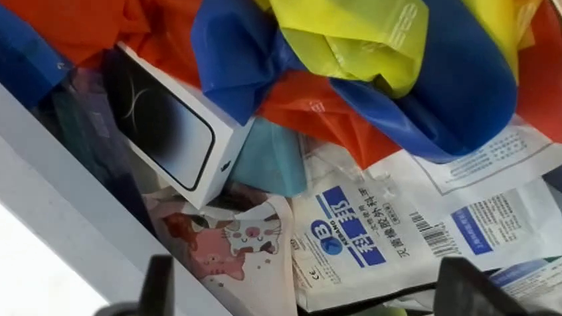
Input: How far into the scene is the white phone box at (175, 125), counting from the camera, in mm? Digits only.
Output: 390
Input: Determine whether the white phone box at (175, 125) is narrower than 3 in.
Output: no
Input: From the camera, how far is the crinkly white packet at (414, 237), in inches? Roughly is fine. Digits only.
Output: 15
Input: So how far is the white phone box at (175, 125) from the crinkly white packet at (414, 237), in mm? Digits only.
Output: 210
